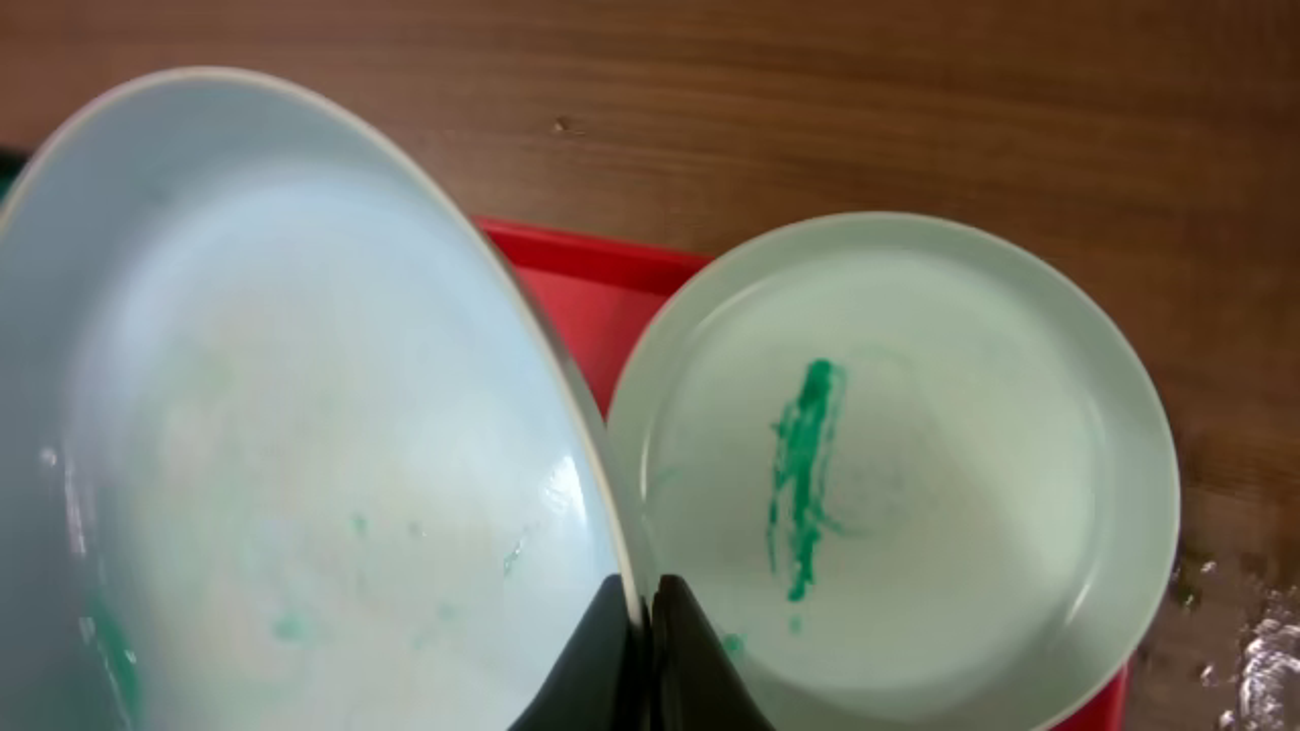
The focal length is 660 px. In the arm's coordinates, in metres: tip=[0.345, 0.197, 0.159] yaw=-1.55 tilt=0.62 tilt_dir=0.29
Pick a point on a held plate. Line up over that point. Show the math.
Held plate: at (305, 468)
Going straight down, the gripper lands at: (722, 522)
Error right in the image ≈ -0.078 m
Error up in the image ≈ 0.019 m
Image right, in the arm's axes = (cos(yaw), sin(yaw)) = (cos(-1.55), sin(-1.55)) = (0.021, -1.000)
Image up, in the arm's axes = (-sin(yaw), cos(yaw)) = (1.000, 0.021)
Move = error right · image right + error up · image up = -0.078 · (0.021, -1.000) + 0.019 · (1.000, 0.021) = (0.017, 0.078) m
New position = tip + move = (0.345, 0.197) + (0.017, 0.078) = (0.362, 0.275) m
Length of the move = √(0.017² + 0.078²) = 0.080 m
Lined up before the move (within 0.02 m)? 0.080 ≥ 0.02, so no
